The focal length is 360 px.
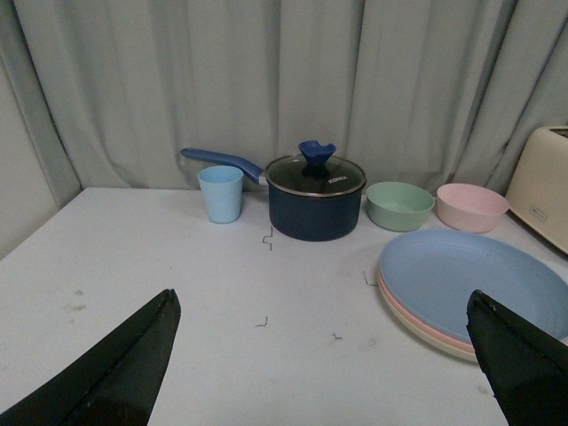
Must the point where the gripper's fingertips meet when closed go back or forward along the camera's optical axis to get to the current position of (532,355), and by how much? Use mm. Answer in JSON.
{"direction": "back", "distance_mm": 25}

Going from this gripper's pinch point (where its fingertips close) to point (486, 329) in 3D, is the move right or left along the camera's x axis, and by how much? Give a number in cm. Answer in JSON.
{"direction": "right", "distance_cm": 4.4}

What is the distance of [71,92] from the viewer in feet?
1.964

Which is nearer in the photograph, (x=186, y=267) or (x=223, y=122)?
(x=186, y=267)

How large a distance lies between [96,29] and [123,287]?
40.7 centimetres

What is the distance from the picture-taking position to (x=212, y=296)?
0.469 meters

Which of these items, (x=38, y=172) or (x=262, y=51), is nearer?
(x=262, y=51)

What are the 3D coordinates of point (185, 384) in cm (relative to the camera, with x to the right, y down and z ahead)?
(-10.1, 17.0, 35.9)

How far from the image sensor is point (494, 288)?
1.566ft

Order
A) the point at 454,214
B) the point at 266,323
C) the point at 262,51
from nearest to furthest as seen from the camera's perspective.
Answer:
the point at 266,323, the point at 262,51, the point at 454,214

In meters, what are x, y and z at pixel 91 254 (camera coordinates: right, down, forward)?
(-0.298, 0.056, 0.547)

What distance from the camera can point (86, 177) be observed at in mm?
719

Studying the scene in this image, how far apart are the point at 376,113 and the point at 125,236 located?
47.5 centimetres

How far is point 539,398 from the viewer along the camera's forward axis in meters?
0.076

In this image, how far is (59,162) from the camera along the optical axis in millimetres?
662

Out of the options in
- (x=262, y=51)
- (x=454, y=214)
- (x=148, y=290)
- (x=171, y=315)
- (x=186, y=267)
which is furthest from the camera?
(x=454, y=214)

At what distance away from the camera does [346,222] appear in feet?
1.904

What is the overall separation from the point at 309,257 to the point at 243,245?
108 millimetres

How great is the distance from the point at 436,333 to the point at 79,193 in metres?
0.692

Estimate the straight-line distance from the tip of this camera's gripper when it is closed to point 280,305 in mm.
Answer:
366

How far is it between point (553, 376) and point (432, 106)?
632 millimetres

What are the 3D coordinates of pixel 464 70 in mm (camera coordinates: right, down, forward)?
(297, -242, 576)

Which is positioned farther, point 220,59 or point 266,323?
point 220,59

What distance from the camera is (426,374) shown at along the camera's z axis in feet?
1.220

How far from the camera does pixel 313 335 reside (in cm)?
41.5

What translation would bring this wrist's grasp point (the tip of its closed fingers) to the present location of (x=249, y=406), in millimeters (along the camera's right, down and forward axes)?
(-42, 161, 238)

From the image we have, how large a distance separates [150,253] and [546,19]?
2.288ft
